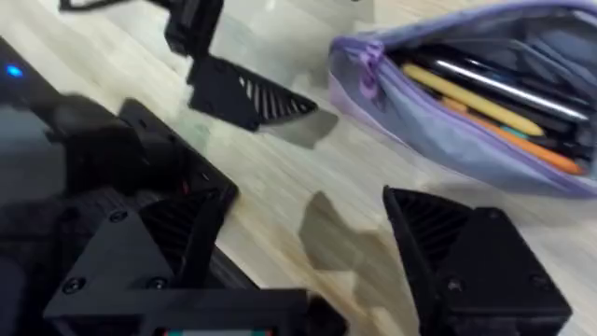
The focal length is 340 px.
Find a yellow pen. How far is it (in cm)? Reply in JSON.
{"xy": [427, 78], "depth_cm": 27.4}
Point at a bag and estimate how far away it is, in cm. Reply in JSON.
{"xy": [548, 28], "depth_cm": 22.6}
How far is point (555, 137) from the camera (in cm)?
25.7
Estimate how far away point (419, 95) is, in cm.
22.9
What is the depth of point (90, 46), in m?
0.477
